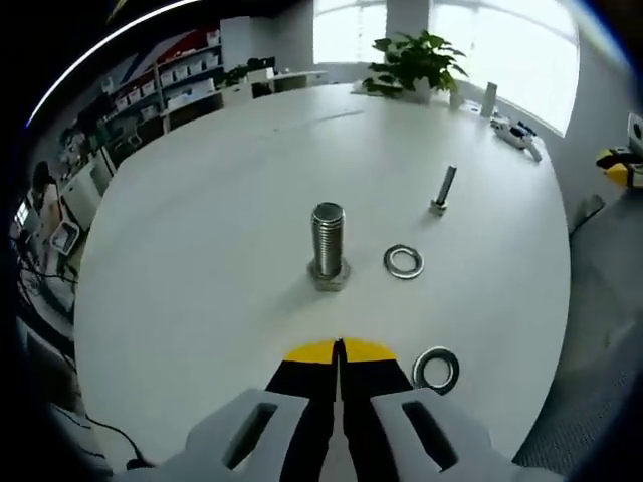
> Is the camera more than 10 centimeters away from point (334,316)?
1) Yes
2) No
1) Yes
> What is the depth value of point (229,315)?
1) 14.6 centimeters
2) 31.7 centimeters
1) 14.6 centimeters
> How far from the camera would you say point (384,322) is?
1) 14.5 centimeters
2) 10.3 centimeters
1) 14.5 centimeters
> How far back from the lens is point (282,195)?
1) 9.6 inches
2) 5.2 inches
1) 9.6 inches
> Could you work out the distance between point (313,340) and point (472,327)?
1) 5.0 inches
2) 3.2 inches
1) 5.0 inches
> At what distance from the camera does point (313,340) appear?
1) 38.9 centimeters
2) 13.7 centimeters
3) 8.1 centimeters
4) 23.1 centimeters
2) 13.7 centimeters
